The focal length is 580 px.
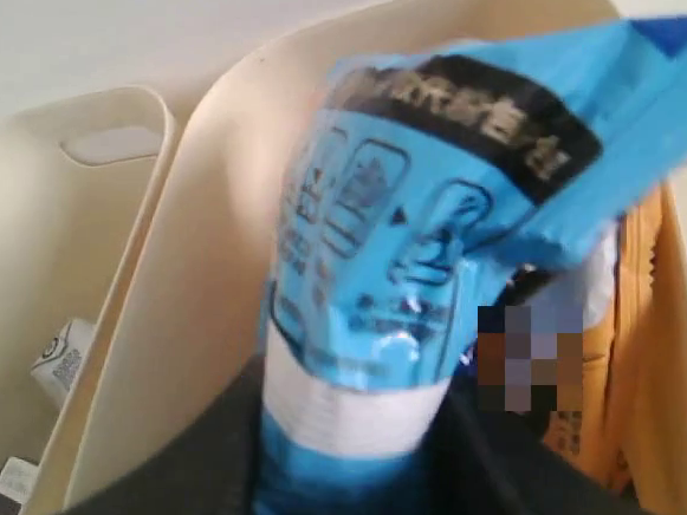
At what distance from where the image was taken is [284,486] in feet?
0.266

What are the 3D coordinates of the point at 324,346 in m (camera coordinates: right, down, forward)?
(-0.002, 0.011, 0.074)

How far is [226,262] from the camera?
10.59 inches

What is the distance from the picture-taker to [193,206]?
25.7cm

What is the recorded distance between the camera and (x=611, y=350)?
14.6 centimetres

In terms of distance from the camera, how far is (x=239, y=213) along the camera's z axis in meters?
0.281

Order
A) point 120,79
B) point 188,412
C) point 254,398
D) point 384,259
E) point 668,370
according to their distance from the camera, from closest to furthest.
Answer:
point 384,259 < point 254,398 < point 668,370 < point 188,412 < point 120,79

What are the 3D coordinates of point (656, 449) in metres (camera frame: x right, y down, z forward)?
(0.071, 0.044, 0.135)

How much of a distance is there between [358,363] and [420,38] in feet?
0.702

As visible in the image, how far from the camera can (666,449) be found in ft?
0.433

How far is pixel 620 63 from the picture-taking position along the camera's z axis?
6.9 cm

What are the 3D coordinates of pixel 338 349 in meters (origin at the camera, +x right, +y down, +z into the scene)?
(-0.001, 0.012, 0.074)

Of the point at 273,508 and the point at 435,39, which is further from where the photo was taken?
the point at 435,39

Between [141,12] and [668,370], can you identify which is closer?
[668,370]

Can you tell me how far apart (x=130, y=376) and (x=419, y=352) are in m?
0.167

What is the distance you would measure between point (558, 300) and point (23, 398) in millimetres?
346

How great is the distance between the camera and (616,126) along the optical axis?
6.9 cm

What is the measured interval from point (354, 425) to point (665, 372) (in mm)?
95

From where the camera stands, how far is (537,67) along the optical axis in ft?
0.236

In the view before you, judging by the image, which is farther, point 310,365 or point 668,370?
point 668,370

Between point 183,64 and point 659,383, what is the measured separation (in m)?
0.258

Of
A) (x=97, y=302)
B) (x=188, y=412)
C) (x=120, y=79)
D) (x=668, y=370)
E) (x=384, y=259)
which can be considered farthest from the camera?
(x=97, y=302)

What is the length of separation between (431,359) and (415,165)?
26 millimetres
